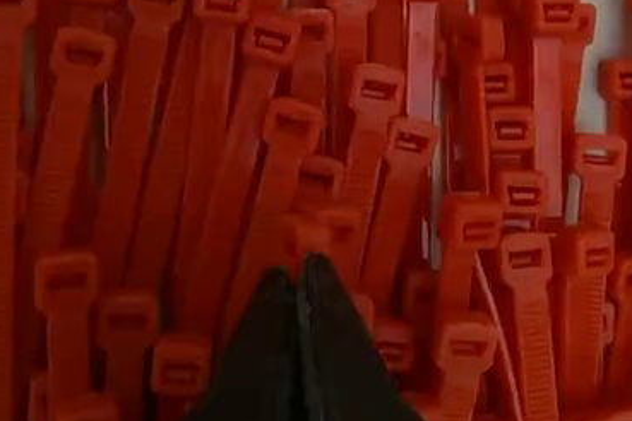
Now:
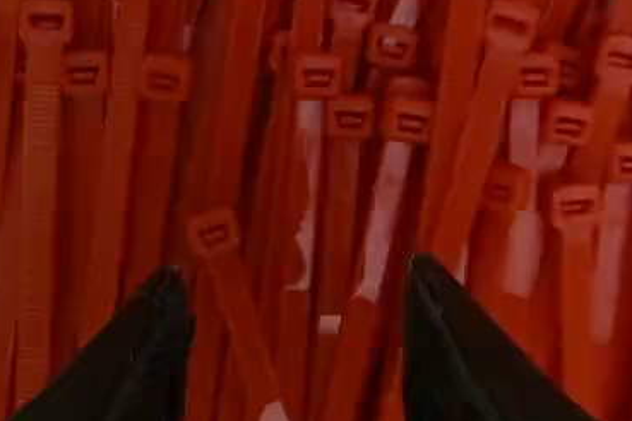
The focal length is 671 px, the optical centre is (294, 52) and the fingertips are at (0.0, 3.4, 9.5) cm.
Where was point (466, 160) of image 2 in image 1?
out of view
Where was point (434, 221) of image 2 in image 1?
out of view
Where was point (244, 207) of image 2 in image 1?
out of view
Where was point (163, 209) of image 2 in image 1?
out of view
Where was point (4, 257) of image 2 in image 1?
out of view
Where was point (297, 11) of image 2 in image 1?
[52, 354]
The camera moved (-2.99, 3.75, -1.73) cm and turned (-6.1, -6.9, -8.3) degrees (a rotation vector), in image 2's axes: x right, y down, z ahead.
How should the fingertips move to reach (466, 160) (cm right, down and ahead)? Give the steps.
Same point in image 1: out of view, so can't triangulate
Depth: about 11.9 cm
Right of the camera = (x - centre x) * depth / focal length = (466 - 294) * 11.9 / 671 = 3.1 cm
Down from the camera = (y - centre y) * depth / focal length = (160 - 52) * 11.9 / 671 = 1.9 cm
From the fingertips = (right, down, depth) - fingertips = (3.1, 1.9, 11.9) - (0.0, 3.4, 9.5) = (3.1, -1.5, 2.4) cm
Between the fingers? no
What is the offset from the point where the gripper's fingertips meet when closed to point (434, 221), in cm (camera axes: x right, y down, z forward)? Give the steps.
Same point in image 1: out of view, so can't triangulate
Depth: about 12.2 cm
Right of the camera = (x - centre x) * depth / focal length = (434 - 294) * 12.2 / 671 = 2.5 cm
Down from the camera = (y - centre y) * depth / focal length = (221 - 52) * 12.2 / 671 = 3.1 cm
From the fingertips = (right, down, depth) - fingertips = (2.5, 3.1, 12.2) - (0.0, 3.4, 9.5) = (2.5, -0.3, 2.7) cm
Between the fingers? no
